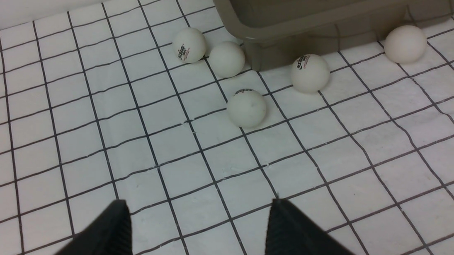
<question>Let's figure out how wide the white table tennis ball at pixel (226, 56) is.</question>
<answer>4.0 cm</answer>
